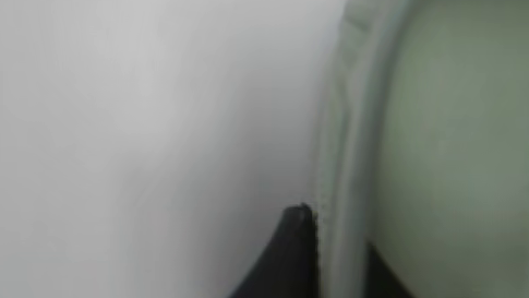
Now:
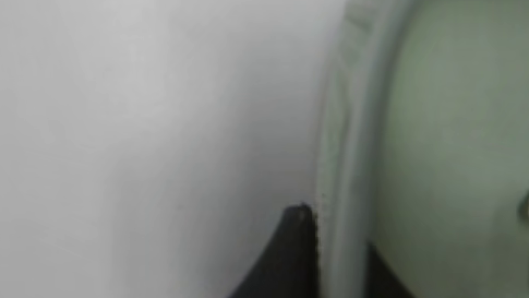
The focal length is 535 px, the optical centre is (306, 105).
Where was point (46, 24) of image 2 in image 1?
[49, 76]
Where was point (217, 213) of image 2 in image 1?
[207, 244]
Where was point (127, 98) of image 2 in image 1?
[123, 141]
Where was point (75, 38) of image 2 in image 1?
[76, 88]
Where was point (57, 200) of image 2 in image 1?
[59, 236]
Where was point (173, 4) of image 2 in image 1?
[165, 55]
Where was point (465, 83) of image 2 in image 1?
[426, 124]
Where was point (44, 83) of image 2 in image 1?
[47, 129]
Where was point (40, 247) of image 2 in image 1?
[44, 279]
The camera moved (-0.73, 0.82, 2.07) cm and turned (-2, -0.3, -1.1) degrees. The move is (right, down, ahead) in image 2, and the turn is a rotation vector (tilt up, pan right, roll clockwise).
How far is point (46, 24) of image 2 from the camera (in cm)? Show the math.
Match in image 1: (49, 76)
Lens distortion: small
With the camera's turn undone = (49, 76) rotated by (2, 0.3, 1.1) degrees = (53, 52)
Disparity in y = 52 − 24 = 28 px
Pixels from centre = 52 − 105 = -53 px
Depth = (focal length × move down − pixels from centre × move ahead) ÷ disparity = (535 × 0.82 − (-53) × 2.07) ÷ 28 = (438.7 − (-109.71)) ÷ 28 = 548.41 ÷ 28 = 19.6 cm
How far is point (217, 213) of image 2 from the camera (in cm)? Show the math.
Match in image 1: (207, 244)
Lens distortion: small
With the camera's turn undone = (207, 244) rotated by (2, 0.3, 1.1) degrees = (208, 222)
Disparity in x = 208 − 217 = -9 px, too small to triangulate
Depth ≈ 22.0 cm
